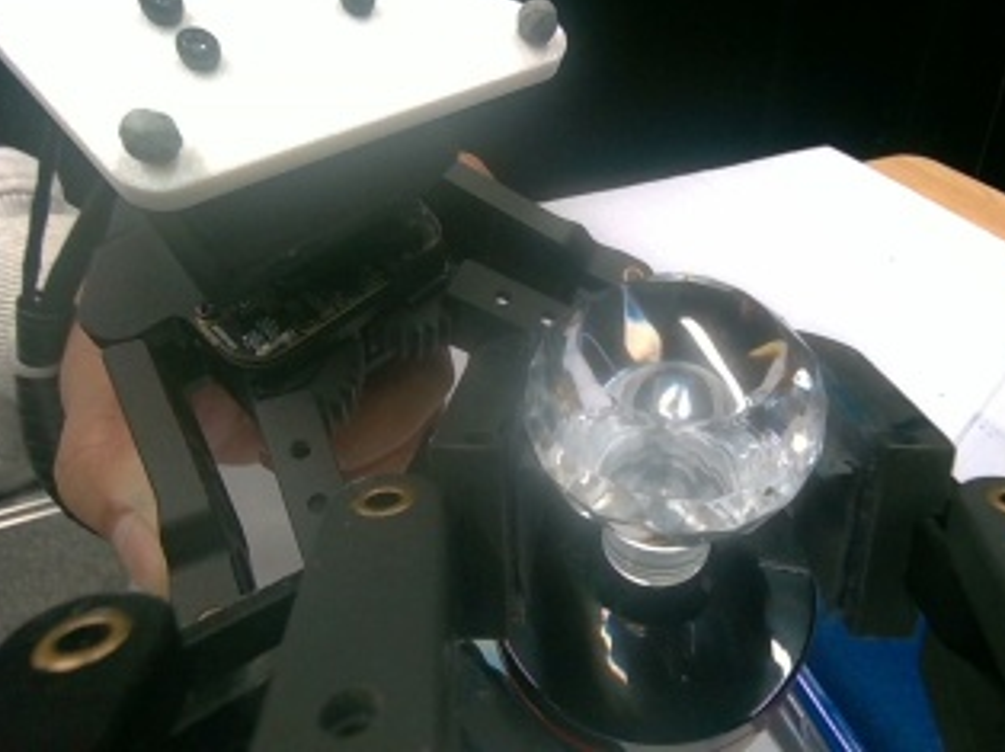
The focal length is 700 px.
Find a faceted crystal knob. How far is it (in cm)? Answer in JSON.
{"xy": [673, 392], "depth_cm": 7.6}
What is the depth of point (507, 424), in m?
0.077
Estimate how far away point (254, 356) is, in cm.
12.0
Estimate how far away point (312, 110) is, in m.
0.084
